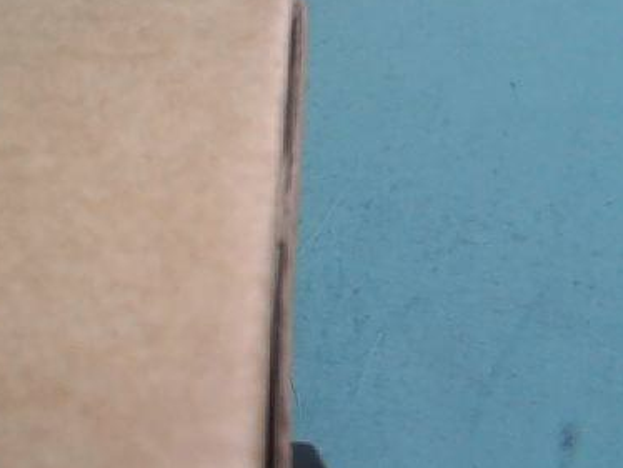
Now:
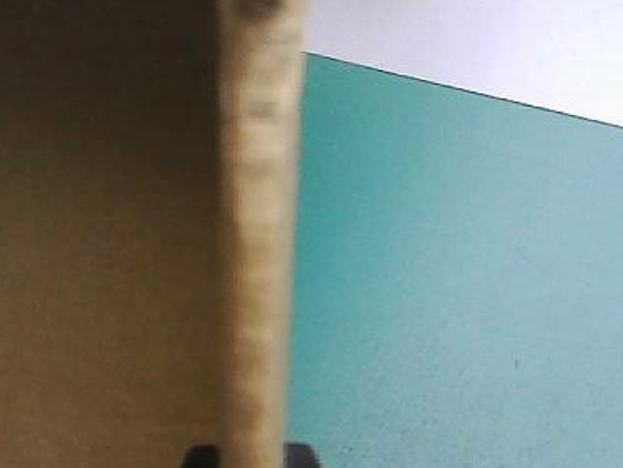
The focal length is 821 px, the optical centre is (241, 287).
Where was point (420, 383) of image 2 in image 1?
[379, 132]
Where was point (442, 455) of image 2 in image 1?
[428, 232]
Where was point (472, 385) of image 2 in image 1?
[454, 126]
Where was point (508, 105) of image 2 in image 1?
out of view
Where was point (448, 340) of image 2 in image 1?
[410, 65]
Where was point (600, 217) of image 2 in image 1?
out of view
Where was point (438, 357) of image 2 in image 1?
[399, 90]
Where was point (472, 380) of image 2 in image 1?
[453, 118]
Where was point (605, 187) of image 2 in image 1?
out of view
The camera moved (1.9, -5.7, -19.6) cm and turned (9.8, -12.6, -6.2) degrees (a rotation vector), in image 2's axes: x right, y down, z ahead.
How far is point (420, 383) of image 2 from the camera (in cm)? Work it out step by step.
In image 1: (379, 132)
Lens distortion: small
Without the rotation = (379, 132) rotated by (-9.8, 12.6, 6.2) degrees = (581, 296)
Parallax in x = 581 - 420 = 161 px
Pixels from centre = 581 - 241 = 340 px
Depth = (focal length × move right - pixels from centre × move ahead) / parallax = (821 × 1.9 - 340 × (-19.6)) / 161 = (1559.9 - (-6664)) / 161 = 8223.9 / 161 = 51.1 cm
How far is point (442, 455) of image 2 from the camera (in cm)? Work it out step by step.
In image 1: (428, 232)
Lens distortion: small
Without the rotation = (428, 232) rotated by (-9.8, 12.6, 6.2) degrees = (631, 407)
Parallax in x = 631 - 442 = 189 px
Pixels from centre = 631 - 241 = 390 px
Depth = (focal length × move right - pixels from centre × move ahead) / parallax = (821 × 1.9 - 390 × (-19.6)) / 189 = (1559.9 - (-7644)) / 189 = 9203.9 / 189 = 48.7 cm
